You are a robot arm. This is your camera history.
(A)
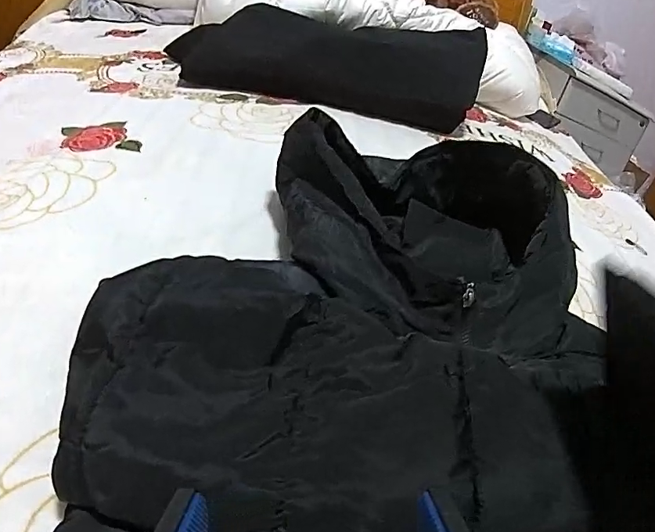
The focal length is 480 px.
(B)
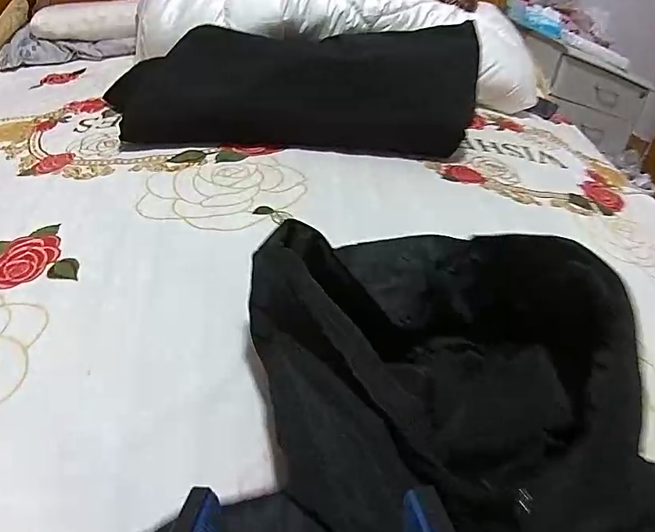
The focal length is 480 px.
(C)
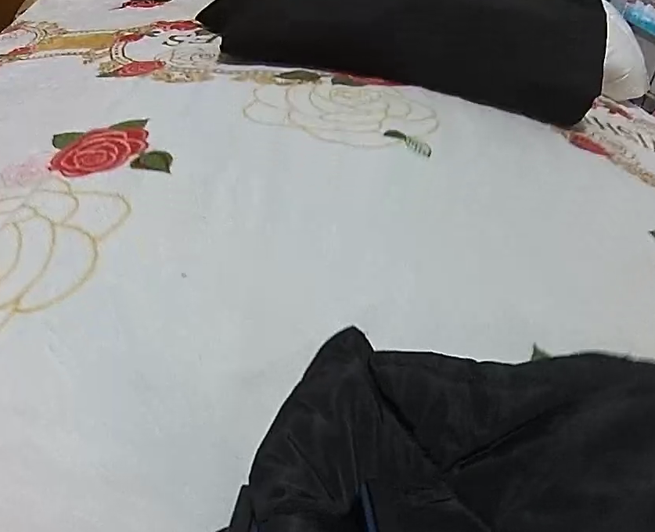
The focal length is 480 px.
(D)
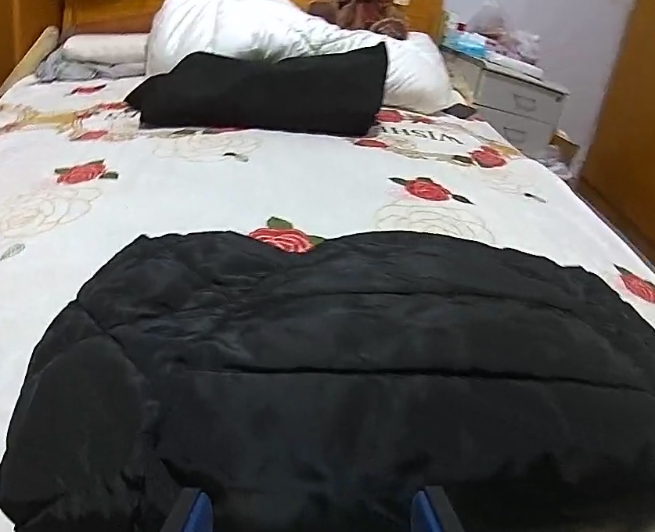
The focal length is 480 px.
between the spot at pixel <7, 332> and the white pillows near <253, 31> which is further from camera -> white pillows near <253, 31>
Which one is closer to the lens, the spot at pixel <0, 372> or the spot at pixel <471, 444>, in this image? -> spot at pixel <471, 444>
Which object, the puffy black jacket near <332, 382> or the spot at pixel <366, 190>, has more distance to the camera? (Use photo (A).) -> spot at pixel <366, 190>
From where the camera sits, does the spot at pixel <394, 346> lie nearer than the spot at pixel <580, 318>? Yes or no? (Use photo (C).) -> Yes.
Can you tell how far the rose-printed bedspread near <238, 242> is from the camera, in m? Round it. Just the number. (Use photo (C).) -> 0.28
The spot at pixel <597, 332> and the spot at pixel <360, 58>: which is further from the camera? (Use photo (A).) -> spot at pixel <360, 58>
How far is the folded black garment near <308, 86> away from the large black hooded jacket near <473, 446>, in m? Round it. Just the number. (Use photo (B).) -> 0.53
